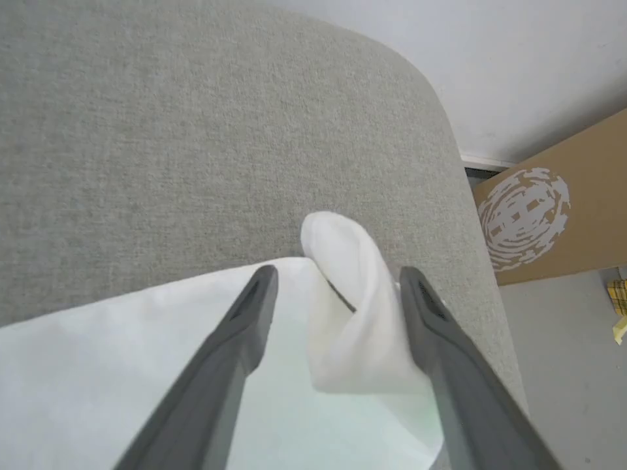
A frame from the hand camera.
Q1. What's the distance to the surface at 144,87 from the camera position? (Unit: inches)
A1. 6.4 inches.

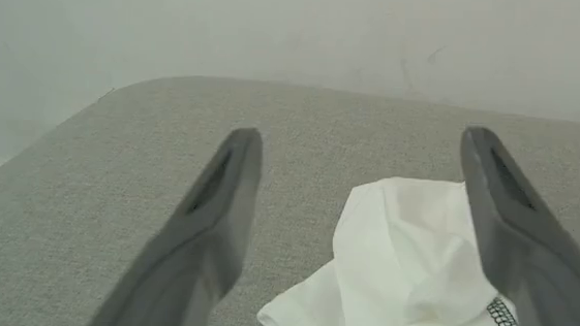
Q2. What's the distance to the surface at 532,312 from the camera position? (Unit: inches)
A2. 2.7 inches.

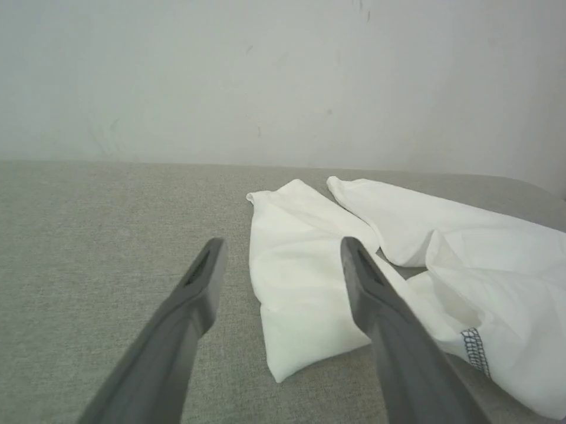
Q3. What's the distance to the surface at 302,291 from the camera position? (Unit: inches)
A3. 7.3 inches.

